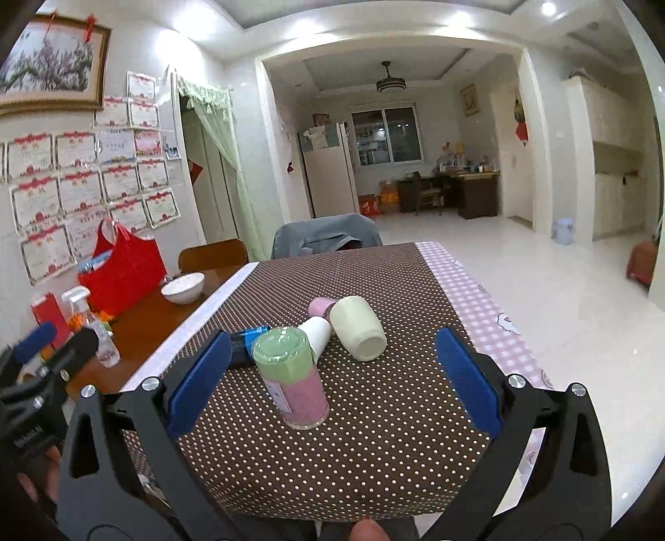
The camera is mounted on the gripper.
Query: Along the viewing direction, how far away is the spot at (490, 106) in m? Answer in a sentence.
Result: The spot at (490, 106) has a depth from the camera of 2.95m.
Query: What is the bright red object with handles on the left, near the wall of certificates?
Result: It is a red bag.
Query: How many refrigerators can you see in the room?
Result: There is one refrigerator.
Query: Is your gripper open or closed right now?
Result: It's open.
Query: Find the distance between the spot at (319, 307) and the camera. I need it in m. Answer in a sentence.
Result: Seen from the camera, the spot at (319, 307) lies at a depth of 0.49m.
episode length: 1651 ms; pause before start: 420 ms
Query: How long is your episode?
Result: 1651 ms
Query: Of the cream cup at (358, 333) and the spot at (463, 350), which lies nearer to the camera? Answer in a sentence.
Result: In this photo, of the cream cup at (358, 333) and the spot at (463, 350), the one closer to the camera is the spot at (463, 350).
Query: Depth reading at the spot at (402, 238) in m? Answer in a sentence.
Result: Along the camera's viewing axis, the spot at (402, 238) is 3.29m out.
